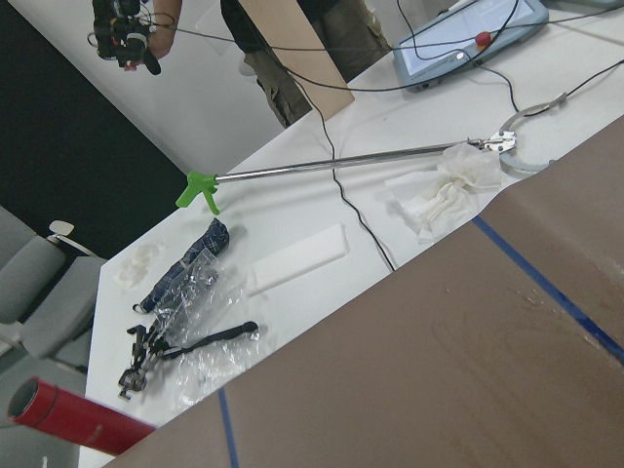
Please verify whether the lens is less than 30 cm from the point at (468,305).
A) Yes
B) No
B
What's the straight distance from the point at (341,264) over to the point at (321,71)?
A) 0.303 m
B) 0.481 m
B
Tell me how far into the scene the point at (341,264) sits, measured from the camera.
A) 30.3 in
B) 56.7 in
A
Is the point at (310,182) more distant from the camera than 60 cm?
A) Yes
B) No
A
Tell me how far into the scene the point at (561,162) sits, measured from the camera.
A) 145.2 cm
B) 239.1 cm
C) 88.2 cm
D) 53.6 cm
D
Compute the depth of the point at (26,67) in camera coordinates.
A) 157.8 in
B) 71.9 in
B
